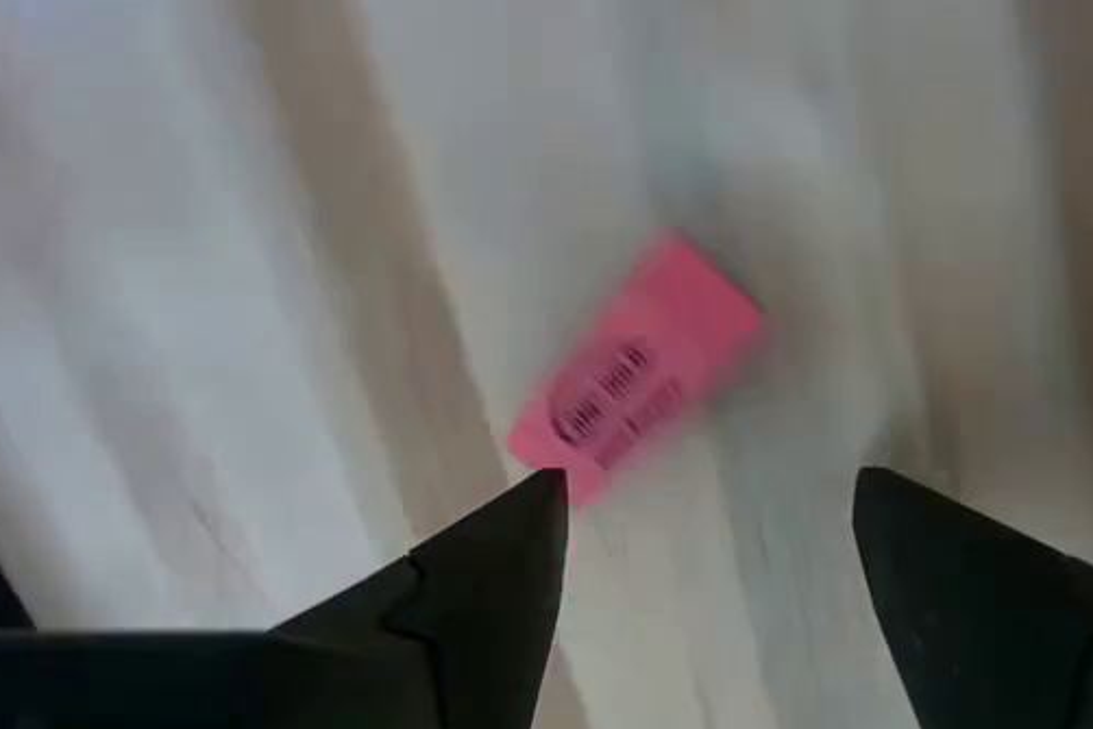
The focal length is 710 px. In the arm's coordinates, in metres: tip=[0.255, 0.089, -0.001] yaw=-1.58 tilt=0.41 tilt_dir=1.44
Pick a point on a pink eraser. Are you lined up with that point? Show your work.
Pink eraser: pixel (678, 329)
Where the gripper would land: (737, 476)
Error right in the image ≈ -0.008 m
Error up in the image ≈ 0.026 m
Image right, in the arm's axes = (cos(yaw), sin(yaw)) = (cos(-1.58), sin(-1.58)) = (-0.009, -1.000)
Image up, in the arm's axes = (-sin(yaw), cos(yaw)) = (1.000, -0.009)
Move = error right × image right + error up × image up = -0.008 × (-0.009, -1.000) + 0.026 × (1.000, -0.009) = (0.026, 0.008) m
Target = tip + move = (0.255, 0.089) + (0.026, 0.008) = (0.281, 0.097) m
Length of the move = √(0.026² + 0.008²) = 0.027 m
Lined up (within 0.02 m)? 0.027 ≥ 0.02, so no
